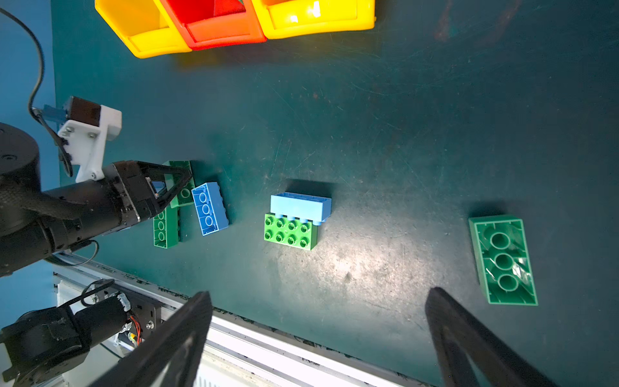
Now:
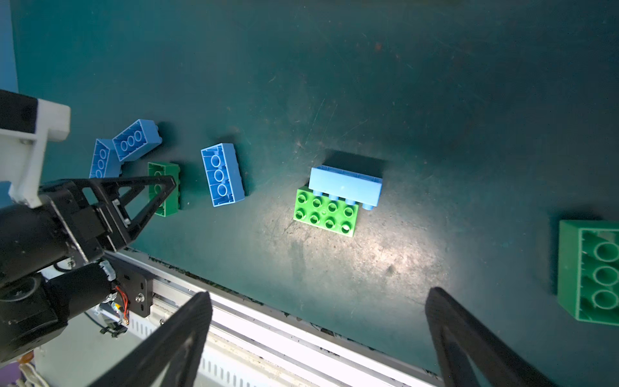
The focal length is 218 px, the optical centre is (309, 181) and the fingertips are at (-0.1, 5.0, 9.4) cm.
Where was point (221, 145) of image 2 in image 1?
[206, 184]
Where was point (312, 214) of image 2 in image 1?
[277, 233]
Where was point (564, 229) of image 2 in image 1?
[471, 225]
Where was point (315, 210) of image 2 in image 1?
[280, 230]
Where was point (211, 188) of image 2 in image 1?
[200, 220]
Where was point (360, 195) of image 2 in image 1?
[309, 213]
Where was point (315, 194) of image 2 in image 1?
[277, 216]
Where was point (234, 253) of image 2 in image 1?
[224, 275]
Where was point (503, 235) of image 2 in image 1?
[430, 236]
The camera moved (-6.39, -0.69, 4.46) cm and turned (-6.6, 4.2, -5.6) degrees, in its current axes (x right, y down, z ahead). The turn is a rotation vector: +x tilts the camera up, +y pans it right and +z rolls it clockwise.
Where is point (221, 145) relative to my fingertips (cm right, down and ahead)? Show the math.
In image 1: (206, 184)
Lens distortion: small
Corrected for the turn = (206, 184) rotated by (6.6, -4.2, 5.6) degrees = (186, 147)
Shift in x = 186 - 221 = -35 px
Pixels from centre = 186 - 309 = -123 px
Depth = (focal length * move right - pixels from centre * move ahead) / shift = (218 * (-6.39) - (-123) * 4.46) / (-35) = (-1393.02 - (-548.58)) / (-35) = -844.44 / (-35) = 24.1 cm
Right of the camera: about -9.6 cm
Down from the camera: about -3.7 cm
Offset = (right, down, depth) - fingertips = (-9.6, -3.7, 24.1) - (-0.1, 5.0, 9.4) = (-9.5, -8.7, 14.7) cm
If I closed now, would that point be between the fingertips? no
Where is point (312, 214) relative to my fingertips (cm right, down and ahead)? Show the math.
In image 1: (277, 233)
Lens distortion: small
Corrected for the turn = (277, 233) rotated by (6.6, -4.2, 5.6) degrees = (258, 204)
Shift in x = 258 - 312 = -54 px
Pixels from centre = 258 - 309 = -51 px
Depth = (focal length * move right - pixels from centre * move ahead) / shift = (218 * (-6.39) - (-51) * 4.46) / (-54) = (-1393.02 - (-227.46)) / (-54) = -1165.56 / (-54) = 21.6 cm
Right of the camera: about 0.3 cm
Down from the camera: about 3.0 cm
Offset = (right, down, depth) - fingertips = (0.3, 3.0, 21.6) - (-0.1, 5.0, 9.4) = (0.4, -2.0, 12.2) cm
If I closed now, would that point be between the fingertips? no
